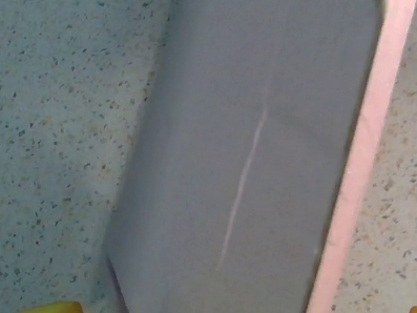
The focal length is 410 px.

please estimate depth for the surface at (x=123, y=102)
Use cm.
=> 25.0
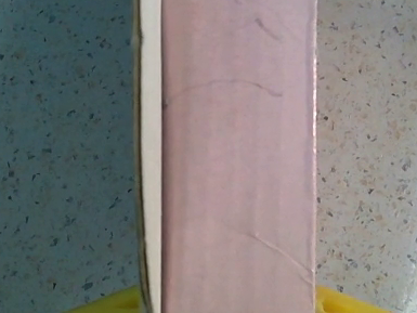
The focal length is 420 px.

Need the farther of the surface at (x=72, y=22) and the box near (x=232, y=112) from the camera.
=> surface at (x=72, y=22)
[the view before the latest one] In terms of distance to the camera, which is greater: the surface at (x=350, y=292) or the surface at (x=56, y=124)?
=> surface at (x=56, y=124)
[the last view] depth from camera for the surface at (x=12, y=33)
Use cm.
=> 22.4
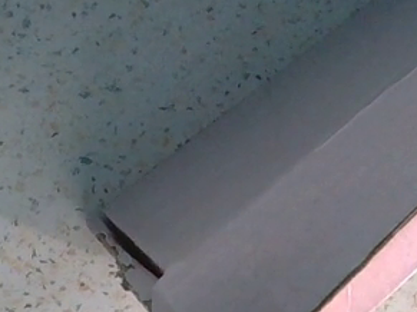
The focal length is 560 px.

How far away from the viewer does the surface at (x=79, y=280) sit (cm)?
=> 22.6
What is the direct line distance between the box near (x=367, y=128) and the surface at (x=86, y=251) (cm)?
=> 13.9
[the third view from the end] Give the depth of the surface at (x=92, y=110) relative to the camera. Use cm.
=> 25.4
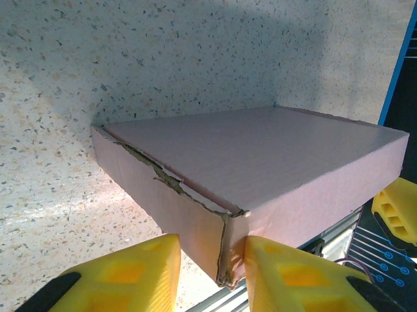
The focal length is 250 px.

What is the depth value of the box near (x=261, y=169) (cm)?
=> 11.7
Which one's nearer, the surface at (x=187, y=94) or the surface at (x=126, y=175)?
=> surface at (x=126, y=175)
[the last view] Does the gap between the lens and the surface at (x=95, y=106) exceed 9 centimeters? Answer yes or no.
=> yes
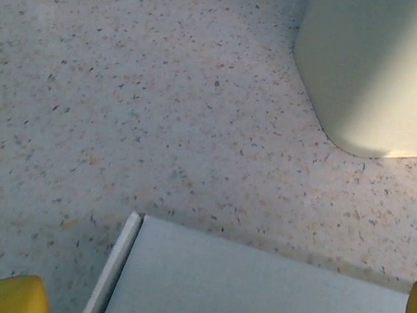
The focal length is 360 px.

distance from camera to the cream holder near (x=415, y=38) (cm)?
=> 15.6
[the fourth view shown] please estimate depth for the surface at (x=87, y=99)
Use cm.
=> 16.3
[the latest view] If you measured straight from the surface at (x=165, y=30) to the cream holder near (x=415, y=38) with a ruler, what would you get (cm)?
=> 17.4
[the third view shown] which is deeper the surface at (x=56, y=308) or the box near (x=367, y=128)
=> surface at (x=56, y=308)
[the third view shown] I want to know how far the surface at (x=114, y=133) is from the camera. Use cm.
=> 22.9
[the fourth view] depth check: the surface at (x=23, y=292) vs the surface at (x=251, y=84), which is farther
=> surface at (x=251, y=84)
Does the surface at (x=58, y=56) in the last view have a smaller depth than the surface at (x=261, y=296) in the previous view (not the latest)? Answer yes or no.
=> no
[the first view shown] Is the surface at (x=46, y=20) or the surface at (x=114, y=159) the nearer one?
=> surface at (x=114, y=159)
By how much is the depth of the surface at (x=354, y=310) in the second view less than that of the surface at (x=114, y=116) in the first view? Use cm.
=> 17.3
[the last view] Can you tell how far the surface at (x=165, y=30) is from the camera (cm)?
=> 27.1
